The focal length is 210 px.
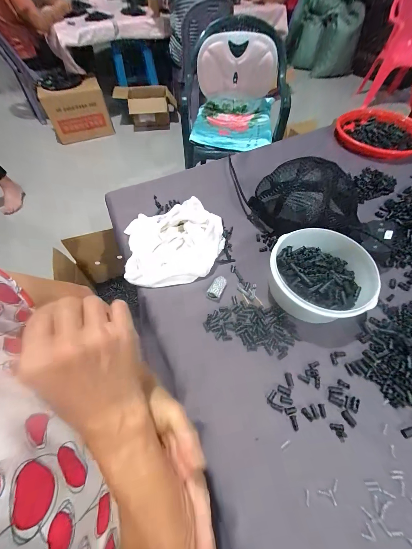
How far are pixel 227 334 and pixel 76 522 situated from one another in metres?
0.26

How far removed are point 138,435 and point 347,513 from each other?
0.898 feet

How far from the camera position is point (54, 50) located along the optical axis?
4.579 feet

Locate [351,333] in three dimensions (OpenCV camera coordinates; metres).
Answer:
(0.243, 0.100, 0.357)

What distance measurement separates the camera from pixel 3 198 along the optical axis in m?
1.23

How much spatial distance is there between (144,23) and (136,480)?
7.087 ft

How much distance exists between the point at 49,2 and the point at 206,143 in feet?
5.53

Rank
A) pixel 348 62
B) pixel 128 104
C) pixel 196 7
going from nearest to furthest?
pixel 196 7, pixel 128 104, pixel 348 62

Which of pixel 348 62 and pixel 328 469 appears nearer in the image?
pixel 328 469

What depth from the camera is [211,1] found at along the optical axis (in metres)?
1.17

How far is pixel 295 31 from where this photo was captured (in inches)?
68.58

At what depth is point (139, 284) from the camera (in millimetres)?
408

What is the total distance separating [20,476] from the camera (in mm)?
136

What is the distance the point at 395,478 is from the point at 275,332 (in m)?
0.22

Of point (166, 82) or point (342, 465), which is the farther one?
point (166, 82)

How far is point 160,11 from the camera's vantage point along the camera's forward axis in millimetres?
1351

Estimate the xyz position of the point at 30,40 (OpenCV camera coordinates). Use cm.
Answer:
(-110.0, -146.7, 133.7)

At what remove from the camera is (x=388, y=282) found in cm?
40.0

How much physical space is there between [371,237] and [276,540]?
1.552 feet

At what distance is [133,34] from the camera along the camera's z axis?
4.920 ft

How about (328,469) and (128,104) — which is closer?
(328,469)

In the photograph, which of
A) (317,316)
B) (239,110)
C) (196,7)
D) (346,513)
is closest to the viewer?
(346,513)

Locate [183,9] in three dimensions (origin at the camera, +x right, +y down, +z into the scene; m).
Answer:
(-0.127, -1.481, 1.190)
